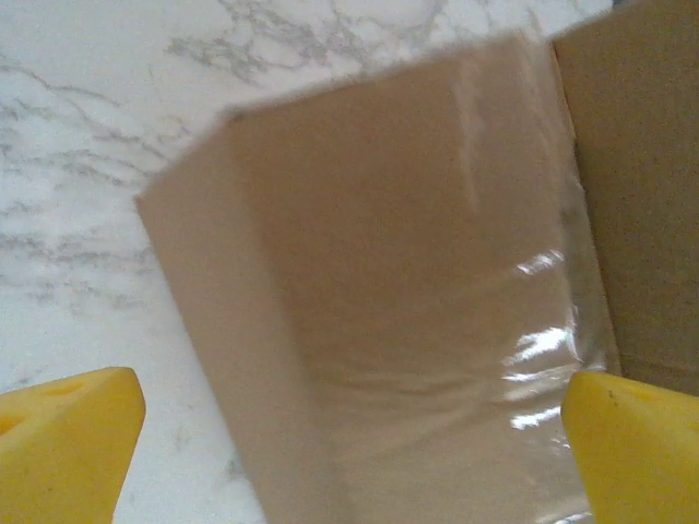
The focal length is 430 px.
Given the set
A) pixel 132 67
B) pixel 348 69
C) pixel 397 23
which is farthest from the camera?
pixel 397 23

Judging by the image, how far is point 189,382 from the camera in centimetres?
26.0

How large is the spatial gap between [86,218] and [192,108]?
0.314 ft

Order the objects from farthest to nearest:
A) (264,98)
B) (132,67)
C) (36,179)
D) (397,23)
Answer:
1. (397,23)
2. (264,98)
3. (132,67)
4. (36,179)

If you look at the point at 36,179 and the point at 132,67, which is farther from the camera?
the point at 132,67

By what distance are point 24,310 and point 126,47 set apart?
0.543 feet

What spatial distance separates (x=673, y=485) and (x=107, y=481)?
0.10 meters

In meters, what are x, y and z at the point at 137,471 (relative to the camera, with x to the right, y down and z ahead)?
(-0.121, 0.121, 0.242)

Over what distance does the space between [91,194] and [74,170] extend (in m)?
0.02

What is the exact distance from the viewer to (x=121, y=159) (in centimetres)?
25.4

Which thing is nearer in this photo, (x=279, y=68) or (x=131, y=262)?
(x=131, y=262)

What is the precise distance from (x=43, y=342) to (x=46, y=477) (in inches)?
7.77

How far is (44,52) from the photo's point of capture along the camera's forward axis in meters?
0.24

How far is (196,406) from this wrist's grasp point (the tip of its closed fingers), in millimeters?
200

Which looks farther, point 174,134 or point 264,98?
point 264,98

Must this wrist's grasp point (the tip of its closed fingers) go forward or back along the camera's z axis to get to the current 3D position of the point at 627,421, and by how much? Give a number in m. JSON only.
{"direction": "back", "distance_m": 0.022}

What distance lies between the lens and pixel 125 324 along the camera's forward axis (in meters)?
0.25

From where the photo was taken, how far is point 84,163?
24.4 cm

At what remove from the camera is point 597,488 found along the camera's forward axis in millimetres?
83

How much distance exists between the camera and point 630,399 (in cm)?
7.6

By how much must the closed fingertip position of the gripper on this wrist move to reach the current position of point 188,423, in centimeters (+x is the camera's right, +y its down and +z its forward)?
(-9.8, 6.9, 16.3)

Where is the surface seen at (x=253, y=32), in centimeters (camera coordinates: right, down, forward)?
(-6.7, -16.3, 30.3)

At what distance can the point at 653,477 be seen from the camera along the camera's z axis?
0.07m

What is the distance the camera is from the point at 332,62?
332 mm

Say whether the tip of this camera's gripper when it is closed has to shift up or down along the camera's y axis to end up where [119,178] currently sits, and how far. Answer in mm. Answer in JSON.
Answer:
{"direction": "up", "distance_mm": 78}

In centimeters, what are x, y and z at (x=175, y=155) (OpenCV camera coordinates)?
(-10.9, -6.6, 26.9)
